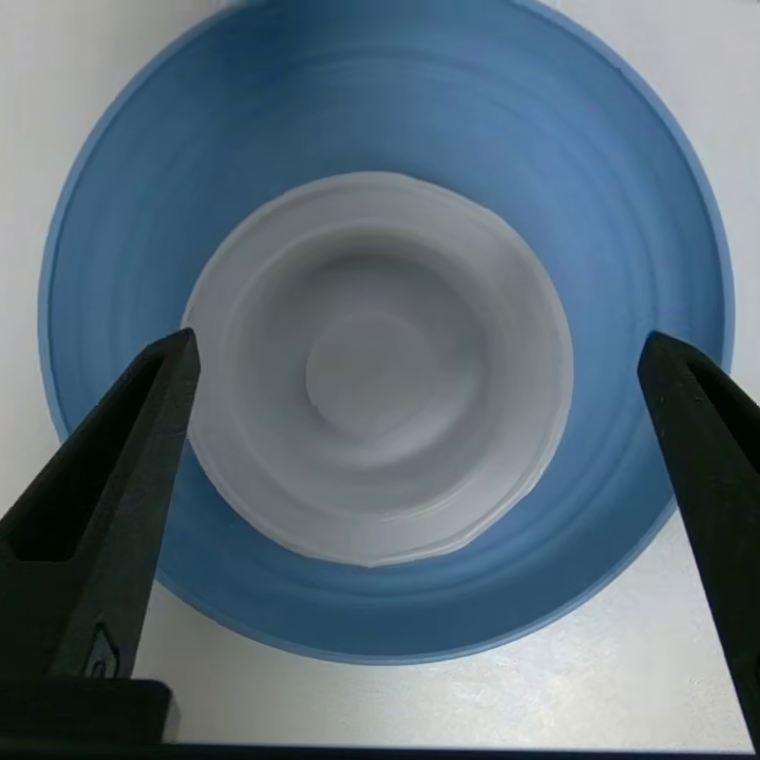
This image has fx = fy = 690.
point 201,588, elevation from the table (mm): 25
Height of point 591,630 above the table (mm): 0
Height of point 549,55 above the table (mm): 21
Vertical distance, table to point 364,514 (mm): 37
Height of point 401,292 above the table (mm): 29
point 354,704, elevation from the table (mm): 0
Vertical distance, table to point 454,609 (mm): 21
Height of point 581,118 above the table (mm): 15
